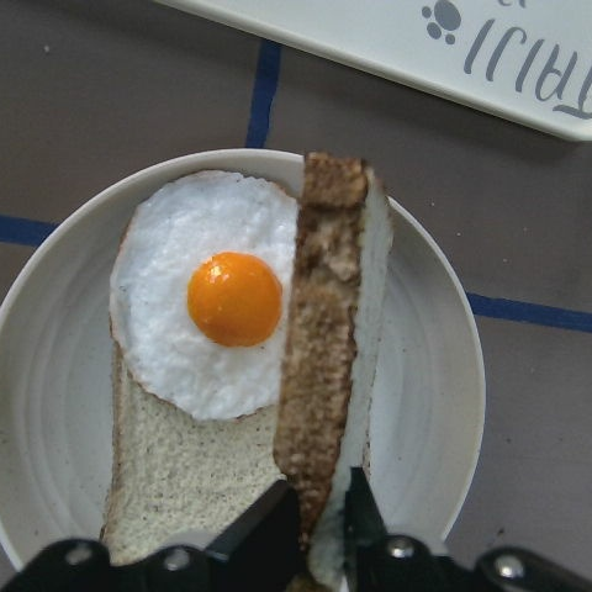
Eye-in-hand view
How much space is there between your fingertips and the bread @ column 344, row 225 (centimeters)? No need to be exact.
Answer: Straight-line range from the fingertips to the bread @ column 344, row 225: 8 cm.
